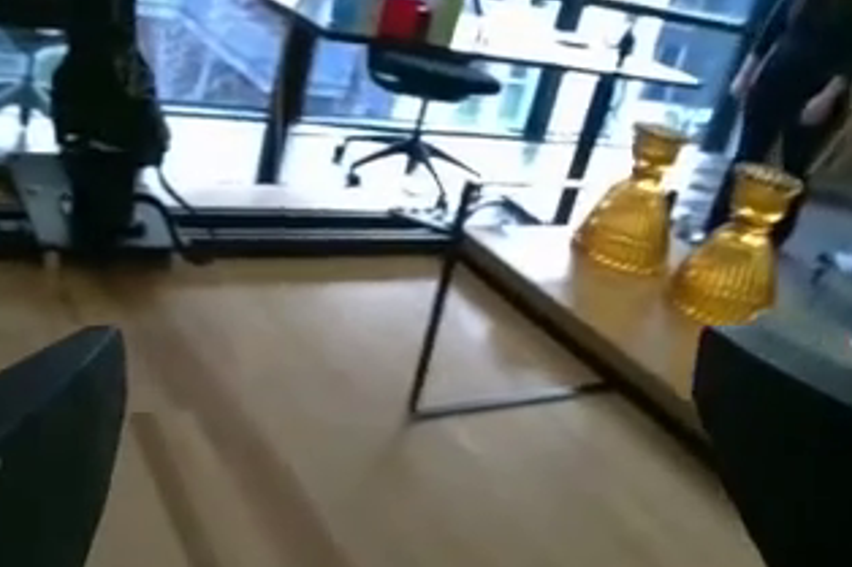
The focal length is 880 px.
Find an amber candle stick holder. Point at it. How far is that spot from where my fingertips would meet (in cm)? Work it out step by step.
Where the fingertips would meet: at (430, 359), depth ≈ 10.9 cm
Amber candle stick holder: at (723, 283), depth ≈ 53.4 cm
Forward = object depth − fingertip depth = 53.4 − 10.9 = 42.5 cm
Right of the fingertips ≈ 22.0 cm
Down from the fingertips ≈ 2.6 cm
Straight-line distance = √(forward² + right² + down²) = √(42.5² + 22.0² + 2.6²) = 47.9 cm
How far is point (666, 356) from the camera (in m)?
0.474
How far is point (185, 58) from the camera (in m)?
3.927
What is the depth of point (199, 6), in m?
3.916
